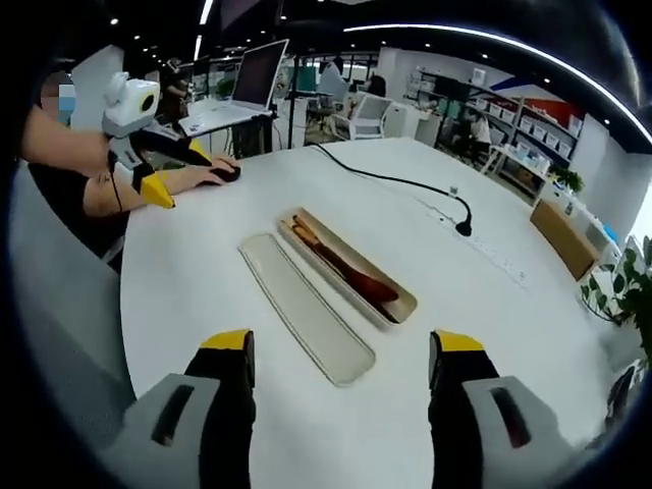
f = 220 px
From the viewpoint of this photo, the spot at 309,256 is 0.301 metres away.
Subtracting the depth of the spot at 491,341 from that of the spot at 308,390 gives -0.046 metres.
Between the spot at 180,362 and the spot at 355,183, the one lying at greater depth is the spot at 355,183.
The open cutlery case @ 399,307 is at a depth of 0.234 metres.
